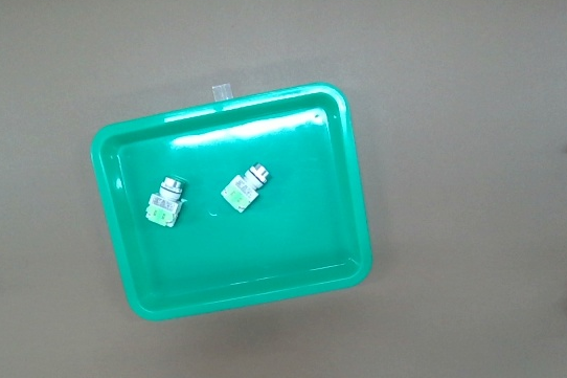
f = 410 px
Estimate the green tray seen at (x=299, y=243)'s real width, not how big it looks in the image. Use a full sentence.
Side to side, the width of the green tray seen at (x=299, y=243) is about 326 mm.
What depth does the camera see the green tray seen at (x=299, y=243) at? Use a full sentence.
The photo places the green tray seen at (x=299, y=243) at a depth of 558 mm.
